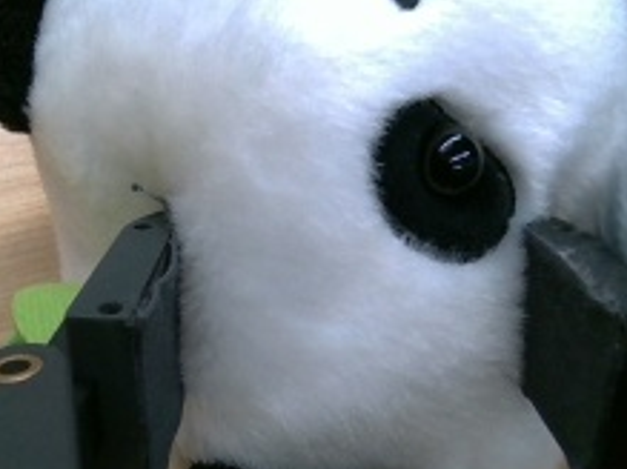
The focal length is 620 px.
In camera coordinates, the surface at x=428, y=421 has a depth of 4 inches.
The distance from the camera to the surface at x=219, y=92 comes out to 4 inches.
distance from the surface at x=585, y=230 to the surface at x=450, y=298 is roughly 1 inch
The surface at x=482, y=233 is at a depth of 4 inches.
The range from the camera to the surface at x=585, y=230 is 4 inches.
